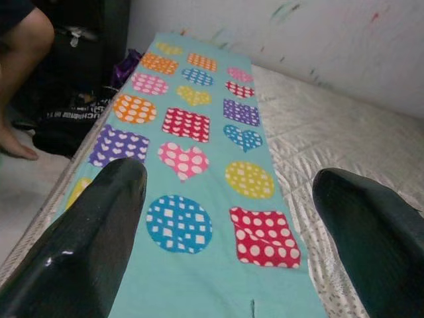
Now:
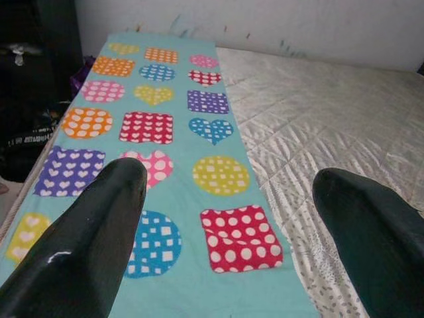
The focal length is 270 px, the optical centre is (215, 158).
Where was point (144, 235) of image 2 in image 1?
[180, 217]
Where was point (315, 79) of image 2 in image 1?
[338, 111]
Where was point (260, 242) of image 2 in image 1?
[280, 244]
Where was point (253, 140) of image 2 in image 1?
[279, 155]
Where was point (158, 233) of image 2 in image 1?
[192, 218]
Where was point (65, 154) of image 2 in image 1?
[114, 133]
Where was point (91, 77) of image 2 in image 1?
[139, 70]
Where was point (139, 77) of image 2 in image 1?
[181, 78]
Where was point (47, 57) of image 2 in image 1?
[100, 44]
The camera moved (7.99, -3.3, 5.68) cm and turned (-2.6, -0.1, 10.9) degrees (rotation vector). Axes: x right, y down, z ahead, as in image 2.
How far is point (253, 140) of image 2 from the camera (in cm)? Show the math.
Match in image 1: (279, 155)
Lens distortion: small
With the camera's turn undone = (279, 155) rotated by (2.6, 0.1, -10.9) degrees = (277, 131)
Disparity in x = 277 - 253 = 24 px
Pixels from centre = 277 - 215 = 62 px
Depth = (focal length * move right - pixels from centre * move ahead) / disparity = (270 * 7.99 - 62 * 5.68) / 24 = (2157.3 - 352.16) / 24 = 1805.14 / 24 = 75.2 cm
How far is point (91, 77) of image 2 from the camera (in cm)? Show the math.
Match in image 1: (139, 70)
Lens distortion: small
With the camera's turn undone = (139, 70) rotated by (2.6, 0.1, -10.9) degrees = (122, 73)
Disparity in x = 122 - 91 = 31 px
Pixels from centre = 122 - 215 = -93 px
Depth = (focal length * move right - pixels from centre * move ahead) / disparity = (270 * 7.99 - (-93) * 5.68) / 31 = (2157.3 - (-528.24)) / 31 = 2685.54 / 31 = 86.6 cm
